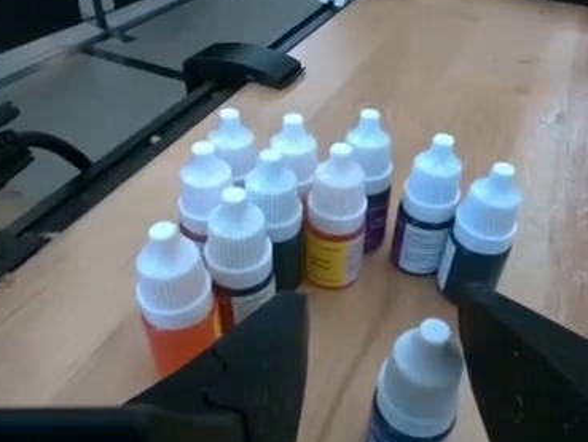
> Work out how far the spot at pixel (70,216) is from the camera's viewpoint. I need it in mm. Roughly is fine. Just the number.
194
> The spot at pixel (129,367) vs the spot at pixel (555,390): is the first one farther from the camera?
yes
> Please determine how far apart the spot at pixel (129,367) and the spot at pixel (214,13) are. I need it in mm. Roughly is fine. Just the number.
2638
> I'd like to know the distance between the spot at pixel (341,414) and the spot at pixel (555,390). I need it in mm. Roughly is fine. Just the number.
78
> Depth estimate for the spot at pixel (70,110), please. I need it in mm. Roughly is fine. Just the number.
1828
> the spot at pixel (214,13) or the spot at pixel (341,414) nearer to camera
spot at pixel (341,414)
